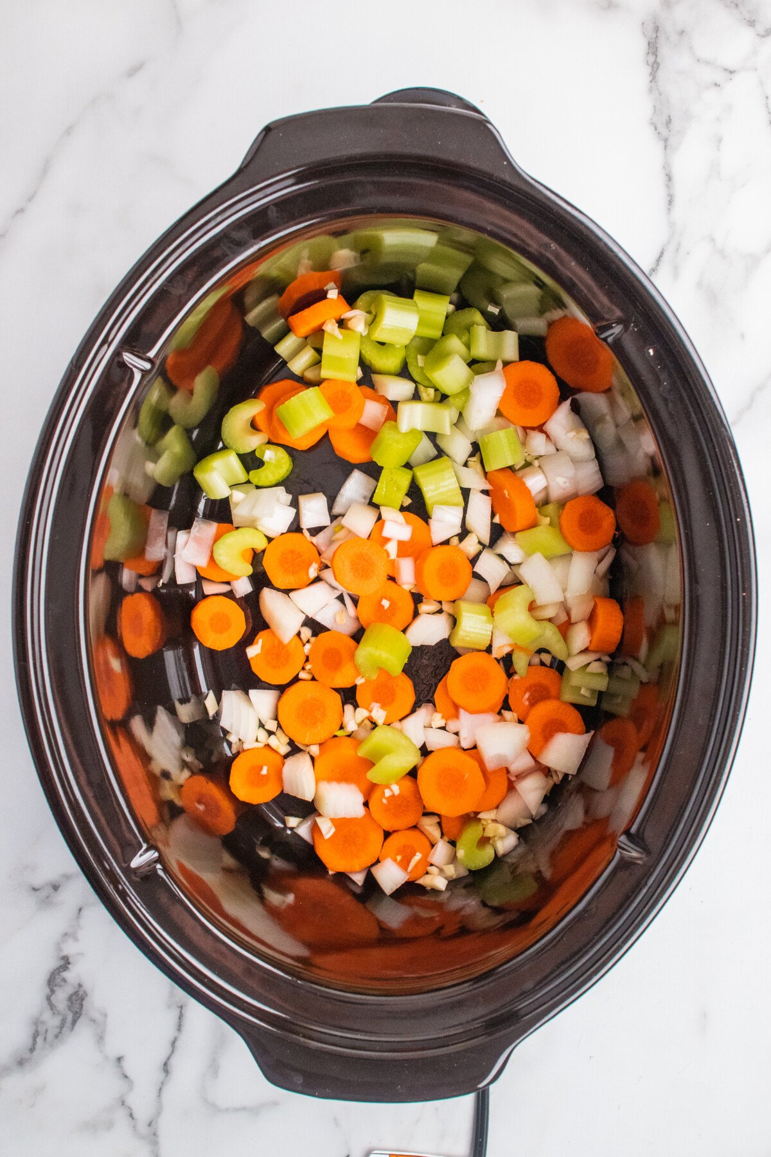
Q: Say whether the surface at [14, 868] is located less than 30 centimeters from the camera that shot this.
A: no
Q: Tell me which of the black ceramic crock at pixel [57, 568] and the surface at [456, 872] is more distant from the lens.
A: the surface at [456, 872]
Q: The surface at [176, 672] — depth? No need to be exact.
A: ~45 centimeters
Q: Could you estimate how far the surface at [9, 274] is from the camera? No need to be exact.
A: ~45 centimeters
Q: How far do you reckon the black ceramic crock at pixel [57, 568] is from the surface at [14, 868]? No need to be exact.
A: ~19 centimeters
